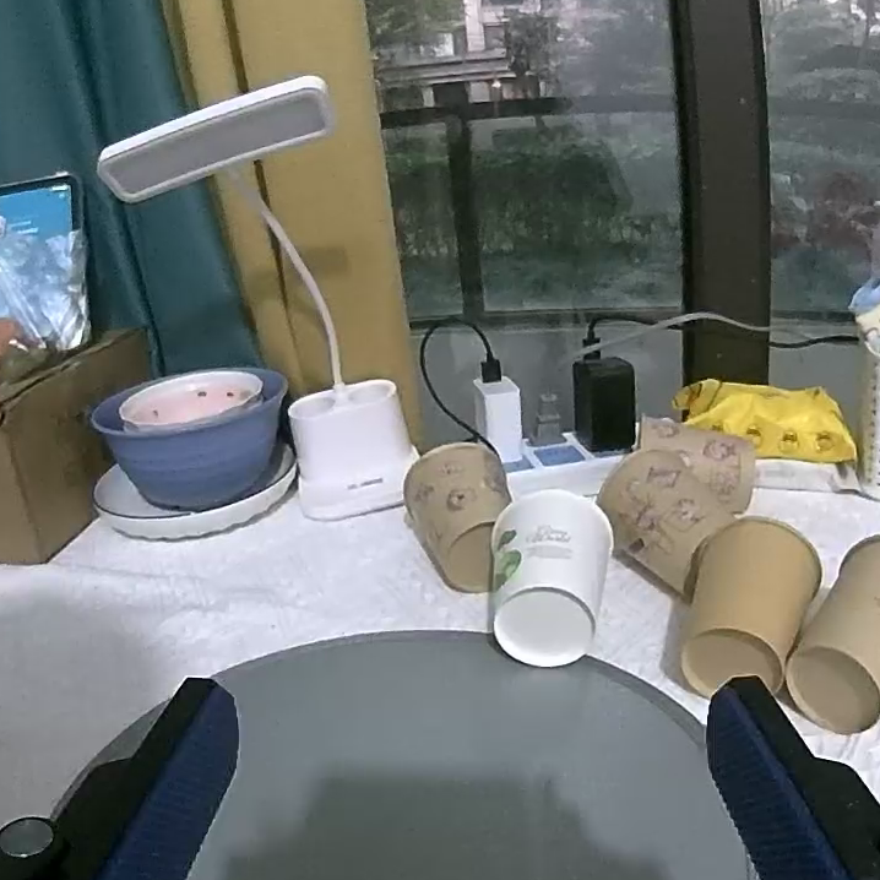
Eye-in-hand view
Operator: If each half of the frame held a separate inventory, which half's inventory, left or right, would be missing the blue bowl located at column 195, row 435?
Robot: right
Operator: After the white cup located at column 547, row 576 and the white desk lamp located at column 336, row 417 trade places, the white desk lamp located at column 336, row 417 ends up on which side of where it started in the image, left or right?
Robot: right
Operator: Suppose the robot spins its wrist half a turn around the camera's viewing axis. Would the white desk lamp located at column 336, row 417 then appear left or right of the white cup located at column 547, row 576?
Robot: right
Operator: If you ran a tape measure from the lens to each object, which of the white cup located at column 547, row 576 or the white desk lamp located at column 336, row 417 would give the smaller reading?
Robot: the white cup
